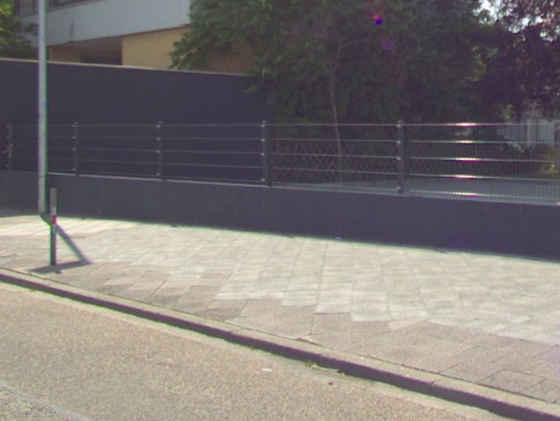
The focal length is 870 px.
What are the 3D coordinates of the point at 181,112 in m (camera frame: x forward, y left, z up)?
(20.17, 2.20, 2.18)

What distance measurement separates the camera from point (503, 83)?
23628mm

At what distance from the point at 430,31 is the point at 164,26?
7298 millimetres

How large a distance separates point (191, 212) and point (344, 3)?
9.41 metres

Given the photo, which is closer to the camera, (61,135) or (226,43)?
(61,135)

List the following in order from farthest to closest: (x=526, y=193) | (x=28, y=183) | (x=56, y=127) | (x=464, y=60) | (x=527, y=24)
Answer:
(x=464, y=60)
(x=527, y=24)
(x=526, y=193)
(x=56, y=127)
(x=28, y=183)

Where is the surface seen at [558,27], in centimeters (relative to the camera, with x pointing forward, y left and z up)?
(2637, -887, 560)

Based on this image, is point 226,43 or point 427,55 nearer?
point 226,43

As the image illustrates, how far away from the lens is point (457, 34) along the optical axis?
2452 cm

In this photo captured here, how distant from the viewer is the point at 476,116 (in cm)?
2582

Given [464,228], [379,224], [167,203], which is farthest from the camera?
[167,203]

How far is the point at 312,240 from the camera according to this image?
453 inches

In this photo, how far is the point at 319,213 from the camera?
11.6 meters

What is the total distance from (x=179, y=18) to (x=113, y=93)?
4.72 m

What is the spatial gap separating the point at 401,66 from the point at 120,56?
10.1 metres

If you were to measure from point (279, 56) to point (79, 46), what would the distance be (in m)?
10.3

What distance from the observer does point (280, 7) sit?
21.7 metres

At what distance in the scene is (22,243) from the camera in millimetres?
12122

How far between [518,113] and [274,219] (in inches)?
616

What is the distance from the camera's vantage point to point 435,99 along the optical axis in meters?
24.2

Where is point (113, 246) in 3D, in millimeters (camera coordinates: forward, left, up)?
(11684, 2091, -426)

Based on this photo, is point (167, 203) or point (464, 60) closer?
point (167, 203)

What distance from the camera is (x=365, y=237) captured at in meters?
10.9
